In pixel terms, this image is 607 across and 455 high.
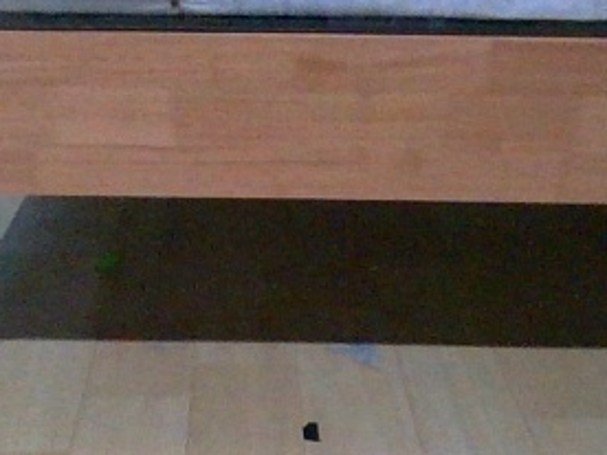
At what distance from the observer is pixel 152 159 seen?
85.8 cm

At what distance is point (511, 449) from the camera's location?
3.024 ft

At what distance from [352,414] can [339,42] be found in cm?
40.1

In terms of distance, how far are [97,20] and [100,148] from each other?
116 millimetres

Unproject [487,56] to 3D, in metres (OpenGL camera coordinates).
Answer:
(0.166, 0.153, -0.838)

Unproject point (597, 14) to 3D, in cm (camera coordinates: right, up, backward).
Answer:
(26.4, 18.9, -84.1)

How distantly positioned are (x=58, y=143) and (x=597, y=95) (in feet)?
1.670

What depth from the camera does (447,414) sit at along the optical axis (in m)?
0.979

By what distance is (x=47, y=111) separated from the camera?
0.836m

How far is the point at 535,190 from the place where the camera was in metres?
0.877

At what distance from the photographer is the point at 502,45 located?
837 mm

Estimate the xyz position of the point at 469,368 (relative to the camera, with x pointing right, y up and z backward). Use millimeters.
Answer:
(202, -172, -1068)

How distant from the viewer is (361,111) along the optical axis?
0.847 m

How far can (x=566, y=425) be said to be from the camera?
0.968 meters

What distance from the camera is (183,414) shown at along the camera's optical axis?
3.137ft
